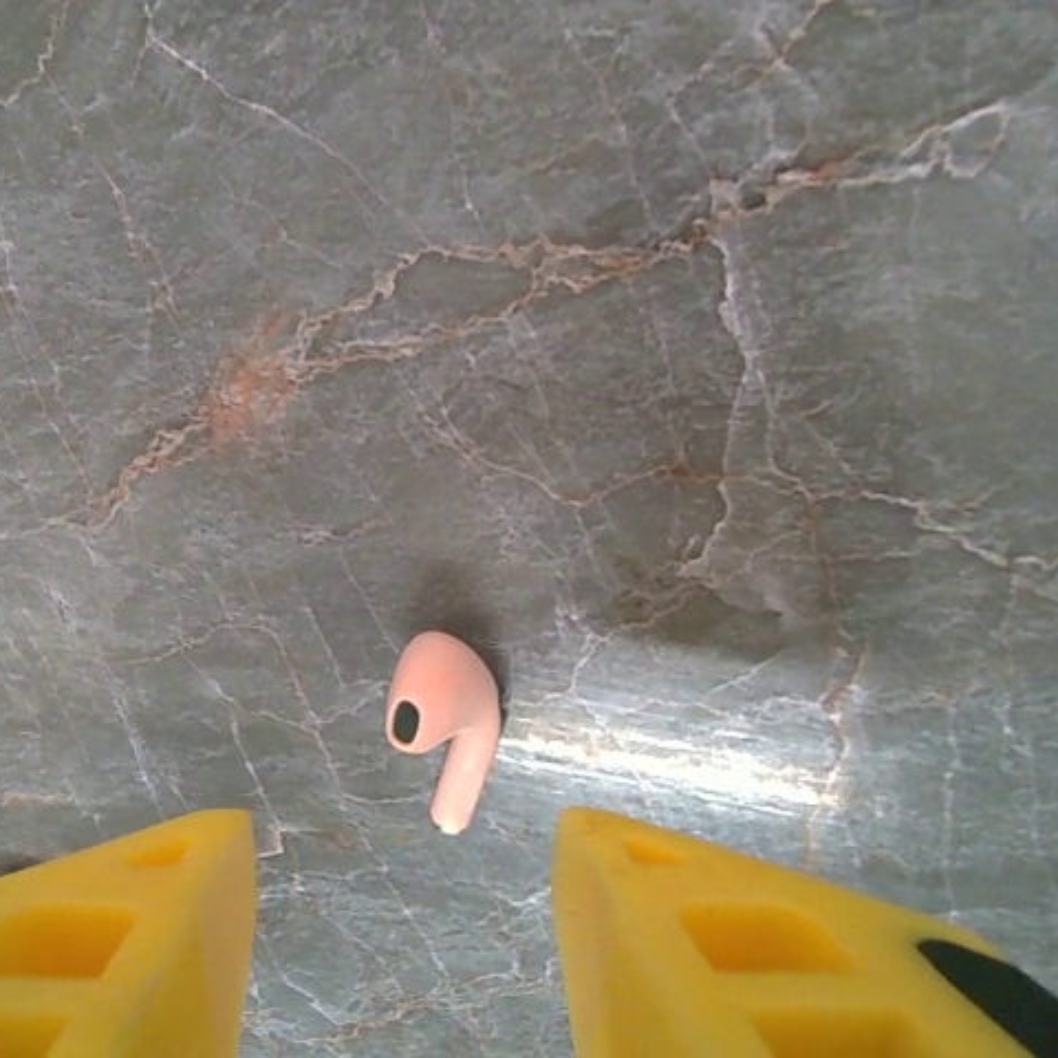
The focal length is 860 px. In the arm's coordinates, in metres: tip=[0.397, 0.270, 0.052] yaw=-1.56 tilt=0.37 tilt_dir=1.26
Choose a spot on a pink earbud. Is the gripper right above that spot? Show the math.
Pink earbud: pixel (444, 695)
Where the gripper would land: (461, 738)
Gap right in the image ≈ -0.001 m
Gap up in the image ≈ 0.008 m
Image right, in the arm's axes = (cos(yaw), sin(yaw)) = (cos(-1.56), sin(-1.56)) = (0.011, -1.000)
Image up, in the arm's axes = (-sin(yaw), cos(yaw)) = (1.000, 0.011)
Move = gap right × image right + gap up × image up = -0.001 × (0.011, -1.000) + 0.008 × (1.000, 0.011) = (0.008, 0.001) m
New position = tip + move = (0.397, 0.270) + (0.008, 0.001) = (0.405, 0.271) m
Distance to move = √(0.008² + 0.001²) = 0.008 m
Lined up (within 0.02 m)? 0.008 < 0.02, so yes
